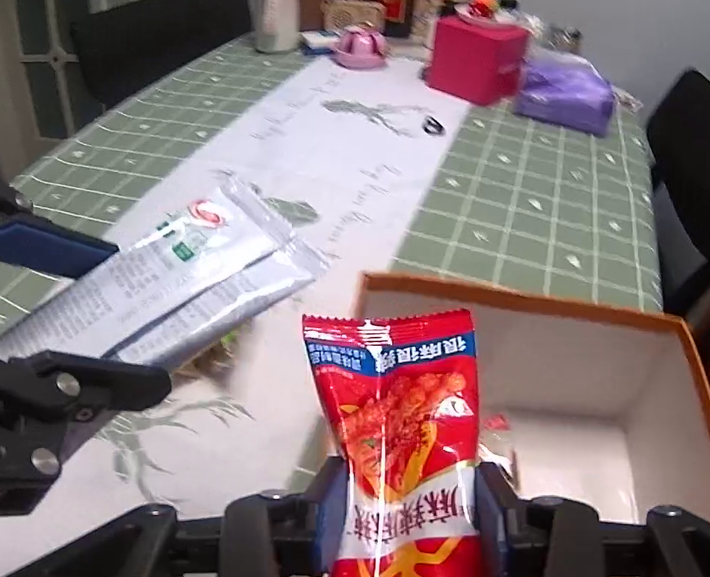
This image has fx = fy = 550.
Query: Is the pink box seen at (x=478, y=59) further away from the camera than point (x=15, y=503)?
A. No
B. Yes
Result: B. Yes
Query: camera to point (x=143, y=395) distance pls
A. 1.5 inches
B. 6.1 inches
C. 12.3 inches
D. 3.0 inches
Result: B. 6.1 inches
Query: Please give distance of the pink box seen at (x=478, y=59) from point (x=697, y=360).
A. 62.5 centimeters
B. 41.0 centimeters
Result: A. 62.5 centimeters
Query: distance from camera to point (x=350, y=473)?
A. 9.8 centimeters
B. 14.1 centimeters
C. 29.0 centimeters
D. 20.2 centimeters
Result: B. 14.1 centimeters
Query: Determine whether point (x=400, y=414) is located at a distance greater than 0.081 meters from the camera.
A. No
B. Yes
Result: B. Yes
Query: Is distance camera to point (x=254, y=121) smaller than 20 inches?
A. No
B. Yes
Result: A. No
